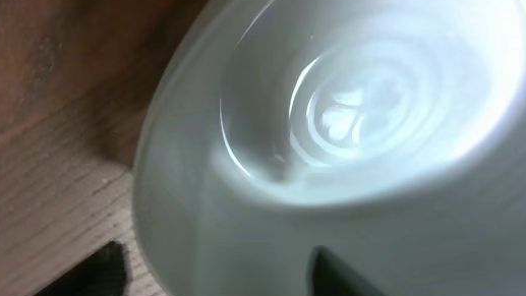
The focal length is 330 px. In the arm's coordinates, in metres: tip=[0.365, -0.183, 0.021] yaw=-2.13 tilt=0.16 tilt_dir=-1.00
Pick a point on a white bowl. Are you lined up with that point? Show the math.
White bowl: pixel (343, 136)
Where the gripper would land: (208, 216)
Gap right in the image ≈ 0.049 m
Gap up in the image ≈ 0.032 m
Image right, in the arm's axes = (cos(yaw), sin(yaw)) = (cos(-2.13), sin(-2.13)) = (-0.531, -0.848)
Image up, in the arm's axes = (-sin(yaw), cos(yaw)) = (0.848, -0.531)
Move = gap right · image right + gap up · image up = 0.049 · (-0.531, -0.848) + 0.032 · (0.848, -0.531) = (0.001, -0.059) m
New position = tip + move = (0.365, -0.183) + (0.001, -0.059) = (0.366, -0.242) m
Distance to move = √(0.001² + (-0.059)²) = 0.059 m
Lined up (within 0.02 m)? 0.059 ≥ 0.02, so no
